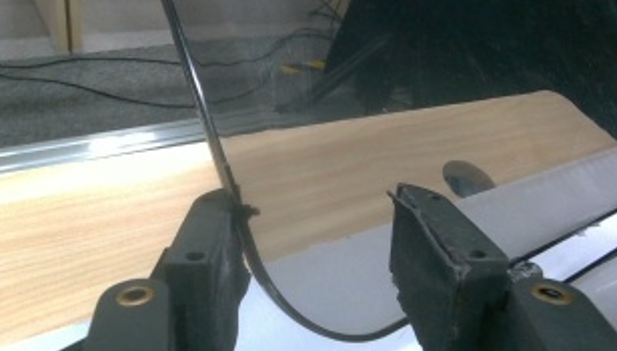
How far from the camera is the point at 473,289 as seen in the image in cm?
7.1

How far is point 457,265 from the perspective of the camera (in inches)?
2.83

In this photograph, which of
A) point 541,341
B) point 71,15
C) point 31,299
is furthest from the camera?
point 71,15

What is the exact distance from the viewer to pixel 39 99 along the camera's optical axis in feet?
3.620

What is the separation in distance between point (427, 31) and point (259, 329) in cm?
14.3

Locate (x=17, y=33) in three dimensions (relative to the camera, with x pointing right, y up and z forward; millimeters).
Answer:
(-855, 418, 1224)

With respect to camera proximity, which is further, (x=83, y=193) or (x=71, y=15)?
(x=71, y=15)

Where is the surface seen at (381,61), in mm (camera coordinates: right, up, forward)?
(28, 44, 172)

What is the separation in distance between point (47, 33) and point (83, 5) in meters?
0.196

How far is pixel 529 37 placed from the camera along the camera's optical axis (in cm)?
20.1

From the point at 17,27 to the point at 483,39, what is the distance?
4.775ft

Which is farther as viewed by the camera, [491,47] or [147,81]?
[147,81]

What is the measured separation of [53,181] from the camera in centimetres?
22.2

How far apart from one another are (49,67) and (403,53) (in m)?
1.296

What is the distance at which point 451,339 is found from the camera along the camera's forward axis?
0.073 meters

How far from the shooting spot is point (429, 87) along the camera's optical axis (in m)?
0.177

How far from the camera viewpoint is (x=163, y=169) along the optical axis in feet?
0.822

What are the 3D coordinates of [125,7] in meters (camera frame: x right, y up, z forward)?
(-0.639, 0.585, 1.488)

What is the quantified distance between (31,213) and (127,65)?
1230 millimetres

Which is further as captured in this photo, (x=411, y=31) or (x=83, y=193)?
(x=83, y=193)

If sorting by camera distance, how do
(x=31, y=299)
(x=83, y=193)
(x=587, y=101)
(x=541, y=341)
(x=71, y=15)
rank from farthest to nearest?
(x=71, y=15) → (x=83, y=193) → (x=587, y=101) → (x=31, y=299) → (x=541, y=341)

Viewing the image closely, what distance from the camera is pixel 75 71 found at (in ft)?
3.974

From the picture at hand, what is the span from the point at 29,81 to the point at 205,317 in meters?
1.322
